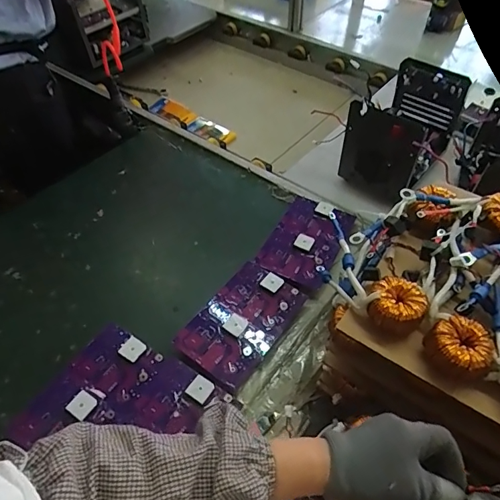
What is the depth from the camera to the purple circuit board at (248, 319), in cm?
66.7
